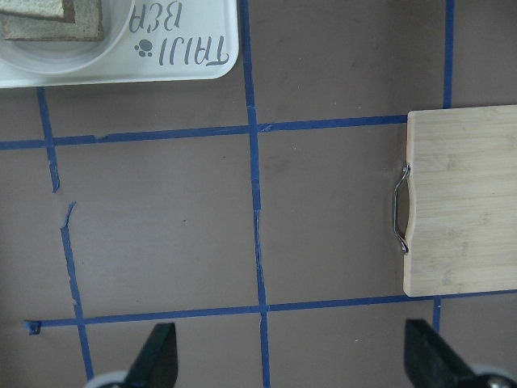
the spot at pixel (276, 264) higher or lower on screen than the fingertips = higher
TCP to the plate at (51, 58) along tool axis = 29.1 centimetres
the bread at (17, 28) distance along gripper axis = 26.7 centimetres
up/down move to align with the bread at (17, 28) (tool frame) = up: 20.9 centimetres
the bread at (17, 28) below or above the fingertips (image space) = above
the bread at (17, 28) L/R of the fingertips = left
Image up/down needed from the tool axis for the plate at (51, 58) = up
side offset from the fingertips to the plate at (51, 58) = left: 25.3 centimetres
